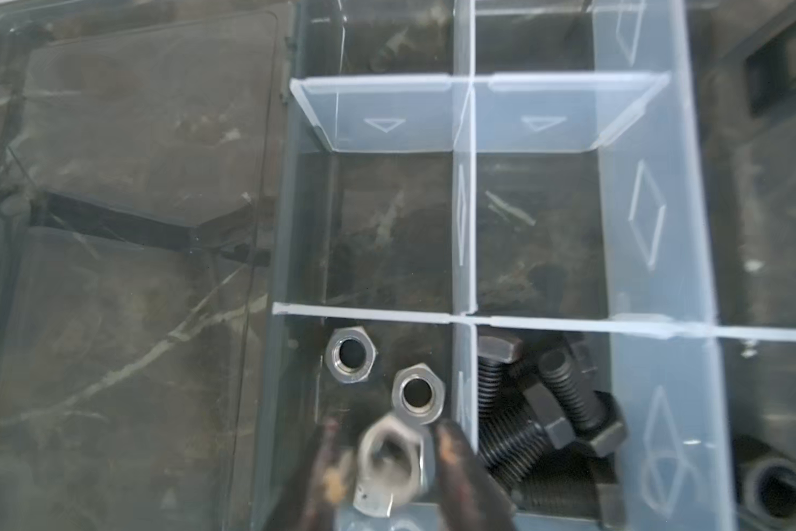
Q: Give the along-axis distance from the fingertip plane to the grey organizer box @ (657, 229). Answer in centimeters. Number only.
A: 4.5
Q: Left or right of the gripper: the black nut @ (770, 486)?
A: right
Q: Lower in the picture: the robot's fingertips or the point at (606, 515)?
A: the point at (606, 515)
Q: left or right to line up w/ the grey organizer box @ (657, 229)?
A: right
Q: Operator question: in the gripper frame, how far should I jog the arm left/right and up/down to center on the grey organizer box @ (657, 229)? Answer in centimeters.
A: right: 8.9, up: 3.6
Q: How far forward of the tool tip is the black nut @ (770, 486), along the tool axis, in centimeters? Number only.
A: 1.5
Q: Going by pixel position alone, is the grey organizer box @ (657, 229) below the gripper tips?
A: no
